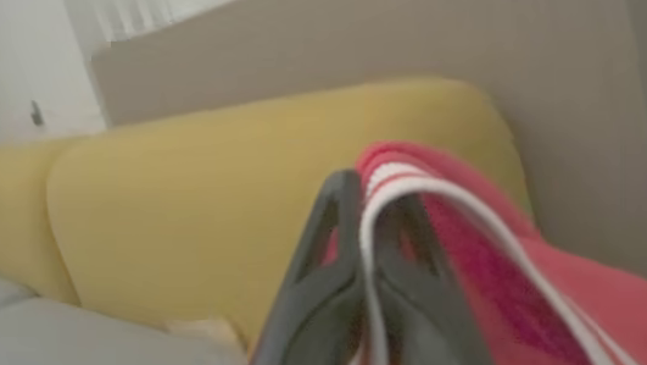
Give me the depth of pixel (35, 4).
1.88 m
In terms of distance to the camera, which is greater: pixel (251, 51) or pixel (51, 37)?
pixel (51, 37)
How far does pixel (110, 154) lie from the point of view of this shot?
1.25 m
Compute the norm of the vector from pixel (35, 4) to pixel (160, 274).
1.19 m
Depth estimate for pixel (160, 274), please.
1.15 m
More than 1.1 m between the camera and pixel (118, 64)? Yes or no?
yes
